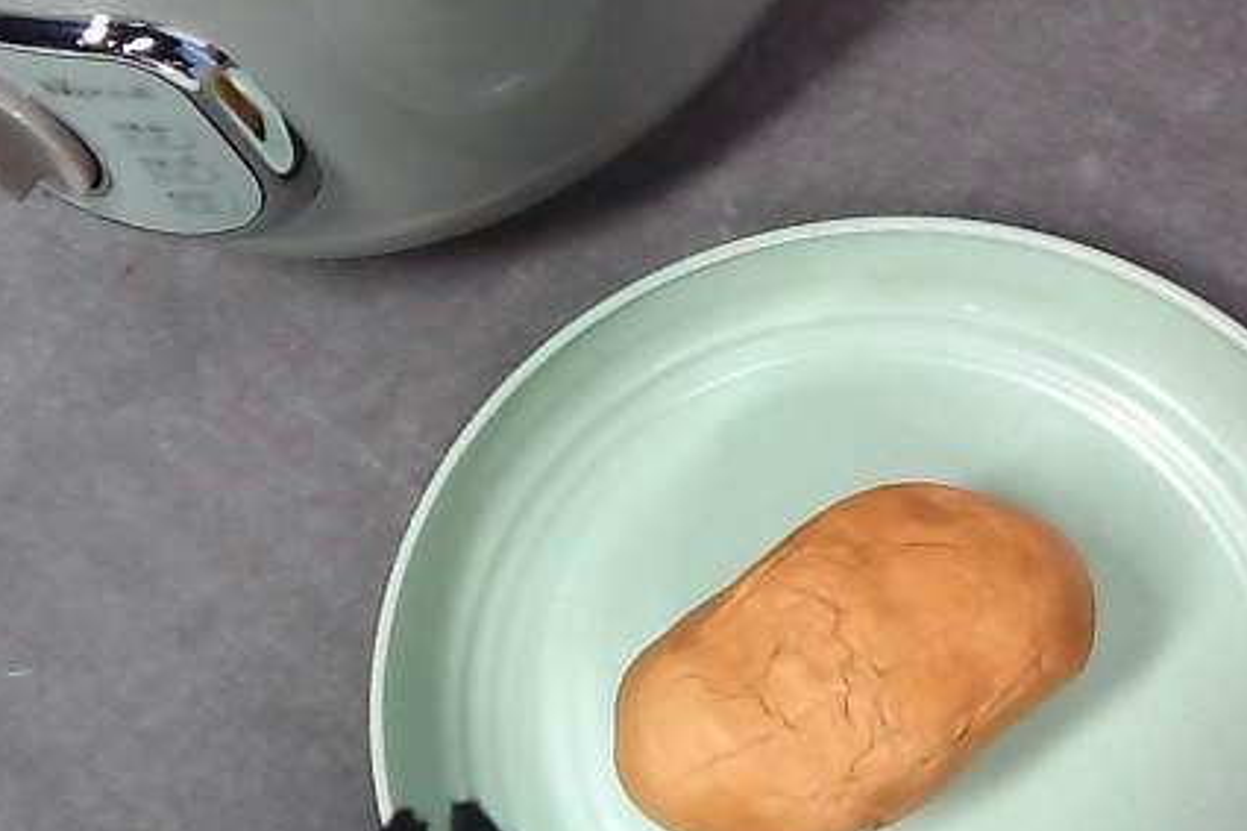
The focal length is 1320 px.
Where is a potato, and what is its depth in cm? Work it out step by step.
Location: (823, 697)
Endpoints: (660, 820), (1045, 523)
Size in the image = sqrt((1045 - 660)^2 + (820 - 523)^2) = 486 px
Physical size: about 8.7 cm
Distance from the camera = focal length * physical size / size in the image = 1320 * 8.7 / 486 = 23.6 cm
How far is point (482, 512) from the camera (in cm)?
30.4
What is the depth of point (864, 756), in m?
0.230
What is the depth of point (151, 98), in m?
0.261
